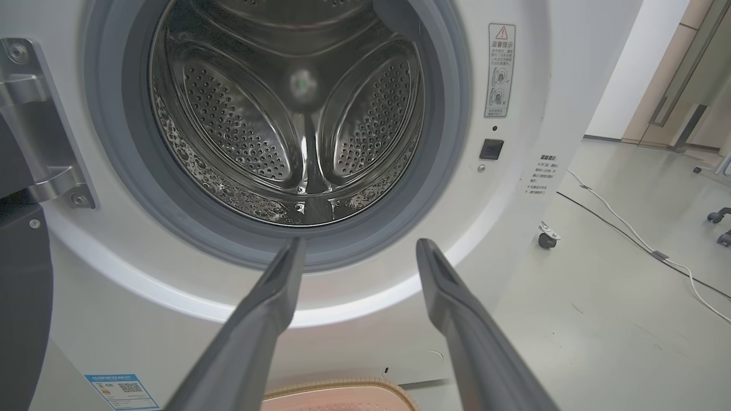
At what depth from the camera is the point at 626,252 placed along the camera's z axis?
1.112 meters

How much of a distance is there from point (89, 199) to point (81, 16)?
15.2cm

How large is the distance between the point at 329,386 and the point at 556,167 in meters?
0.403

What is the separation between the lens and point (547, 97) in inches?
10.19

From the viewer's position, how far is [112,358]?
33.8cm

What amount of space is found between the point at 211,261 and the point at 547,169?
0.390 meters

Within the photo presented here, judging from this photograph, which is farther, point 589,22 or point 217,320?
point 217,320

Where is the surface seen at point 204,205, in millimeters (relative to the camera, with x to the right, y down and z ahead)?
(-168, -15, 285)

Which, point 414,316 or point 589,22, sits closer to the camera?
point 589,22

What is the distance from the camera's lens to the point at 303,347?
15.94 inches

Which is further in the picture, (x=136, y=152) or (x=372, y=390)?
(x=372, y=390)

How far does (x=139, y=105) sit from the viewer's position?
0.800 feet

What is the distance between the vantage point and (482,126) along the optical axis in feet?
0.912

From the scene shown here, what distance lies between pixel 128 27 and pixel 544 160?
1.269 feet

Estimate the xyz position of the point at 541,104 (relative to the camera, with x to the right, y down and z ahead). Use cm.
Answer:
(16.8, -11.2, 26.4)

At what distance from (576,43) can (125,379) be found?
64.4 cm

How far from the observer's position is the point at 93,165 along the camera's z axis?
9.40 inches

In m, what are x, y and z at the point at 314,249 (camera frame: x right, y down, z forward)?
(-0.064, 0.037, 0.340)

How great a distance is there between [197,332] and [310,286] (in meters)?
0.150

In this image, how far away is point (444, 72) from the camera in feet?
0.804

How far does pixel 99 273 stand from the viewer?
282 millimetres
